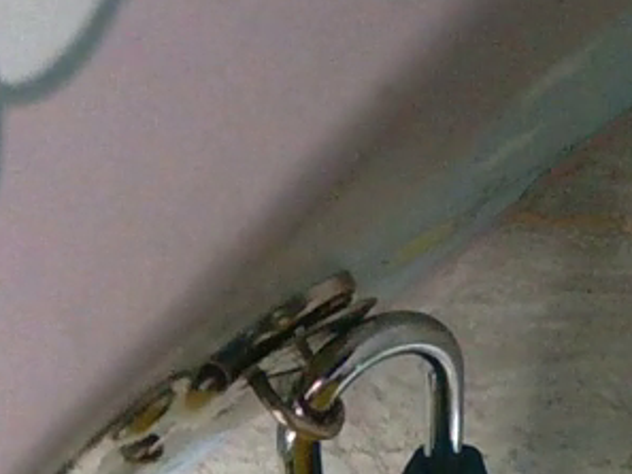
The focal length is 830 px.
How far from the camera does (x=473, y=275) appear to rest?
109 millimetres

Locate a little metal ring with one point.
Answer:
(305,385)

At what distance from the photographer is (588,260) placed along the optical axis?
0.100 metres

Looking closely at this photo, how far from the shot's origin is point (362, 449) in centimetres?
12.7

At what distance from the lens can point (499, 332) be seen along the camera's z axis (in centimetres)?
10.9

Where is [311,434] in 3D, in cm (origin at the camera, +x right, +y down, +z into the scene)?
(0.0, 2.0, 8.4)

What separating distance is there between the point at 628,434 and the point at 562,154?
0.037m

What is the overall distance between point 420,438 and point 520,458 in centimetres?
1.6

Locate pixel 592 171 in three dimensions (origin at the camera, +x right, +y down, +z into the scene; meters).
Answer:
(0.033, -0.008, 0.098)

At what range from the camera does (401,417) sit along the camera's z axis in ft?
0.397

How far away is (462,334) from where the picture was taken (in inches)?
4.42

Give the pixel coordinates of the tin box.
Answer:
(56, 83)

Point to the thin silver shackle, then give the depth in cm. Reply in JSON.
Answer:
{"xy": [416, 343], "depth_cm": 8.4}

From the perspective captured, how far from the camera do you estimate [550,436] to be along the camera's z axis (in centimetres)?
10.7

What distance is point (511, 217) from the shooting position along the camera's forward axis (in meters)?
0.105
